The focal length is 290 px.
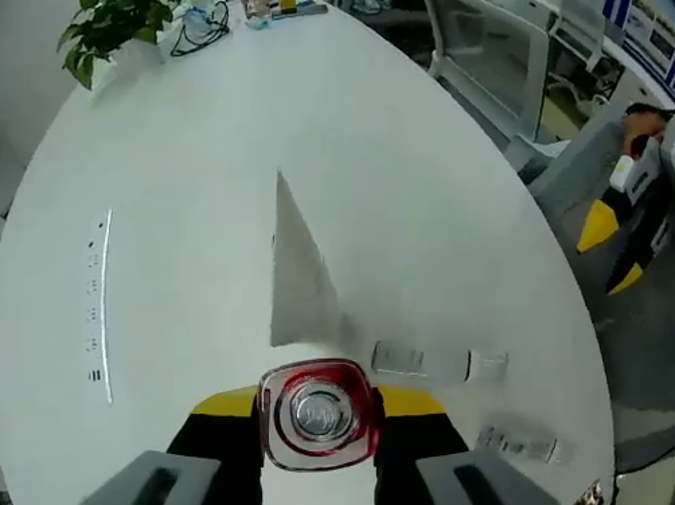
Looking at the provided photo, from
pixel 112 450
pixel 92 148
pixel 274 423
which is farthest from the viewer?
pixel 92 148

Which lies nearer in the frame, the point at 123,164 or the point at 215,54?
the point at 123,164

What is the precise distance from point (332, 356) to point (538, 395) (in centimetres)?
22.1

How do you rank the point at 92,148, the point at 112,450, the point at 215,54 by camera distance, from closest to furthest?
the point at 112,450 → the point at 92,148 → the point at 215,54

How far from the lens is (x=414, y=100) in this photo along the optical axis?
14.95 inches

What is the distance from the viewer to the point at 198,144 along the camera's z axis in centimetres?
37.2

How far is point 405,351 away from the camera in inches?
9.52

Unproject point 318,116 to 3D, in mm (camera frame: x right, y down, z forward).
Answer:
(-25, -195, 373)

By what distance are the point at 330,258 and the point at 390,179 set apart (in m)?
0.120

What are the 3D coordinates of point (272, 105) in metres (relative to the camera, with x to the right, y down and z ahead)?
(-0.098, -0.231, 0.394)

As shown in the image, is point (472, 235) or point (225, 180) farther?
point (225, 180)

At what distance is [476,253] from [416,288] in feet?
0.261

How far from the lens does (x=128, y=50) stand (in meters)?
0.467

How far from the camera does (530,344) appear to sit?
231 mm

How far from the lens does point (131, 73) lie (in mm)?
565

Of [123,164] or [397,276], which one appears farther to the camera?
[123,164]

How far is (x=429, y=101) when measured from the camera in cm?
37.7

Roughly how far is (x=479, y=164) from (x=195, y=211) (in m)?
0.364

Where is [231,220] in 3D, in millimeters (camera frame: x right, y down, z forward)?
(-120, -37, 309)

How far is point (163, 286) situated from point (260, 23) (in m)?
0.705

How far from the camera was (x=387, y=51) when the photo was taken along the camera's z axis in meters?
0.453

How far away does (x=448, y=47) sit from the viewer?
652 mm

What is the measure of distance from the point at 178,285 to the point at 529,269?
1.283 feet
